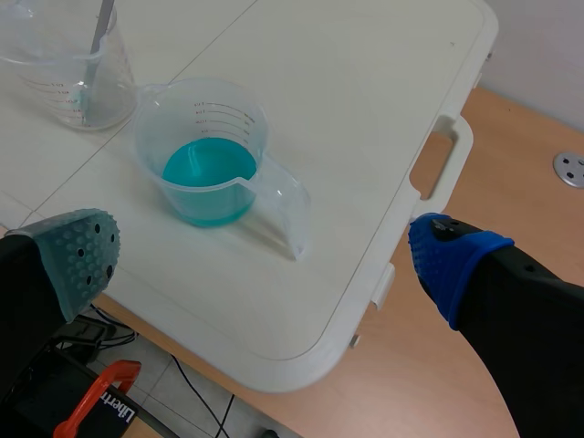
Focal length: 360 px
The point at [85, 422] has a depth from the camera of forty-one centimetres.
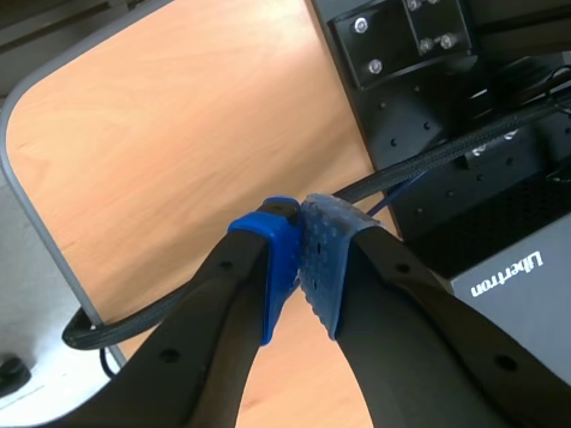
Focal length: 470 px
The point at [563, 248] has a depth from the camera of thirty-four centimetres.
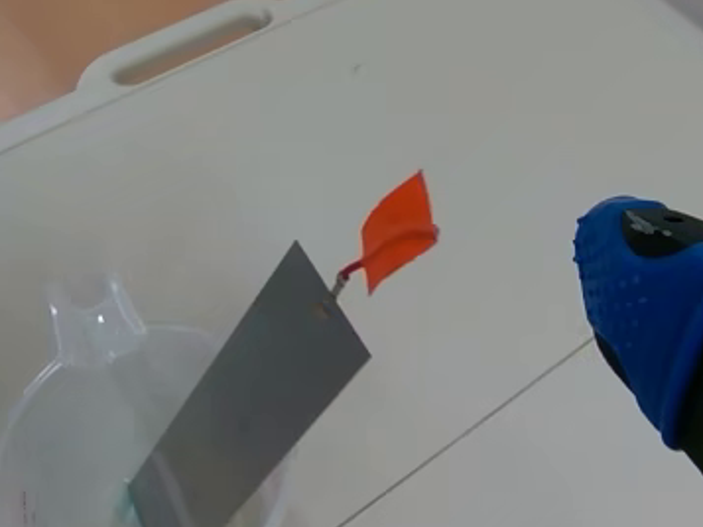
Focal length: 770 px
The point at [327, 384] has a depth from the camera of twenty-two centimetres.
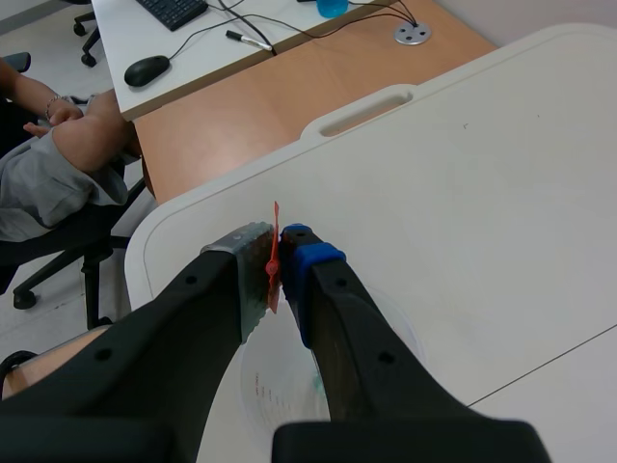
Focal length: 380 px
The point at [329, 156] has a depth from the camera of thirty-seven centimetres.
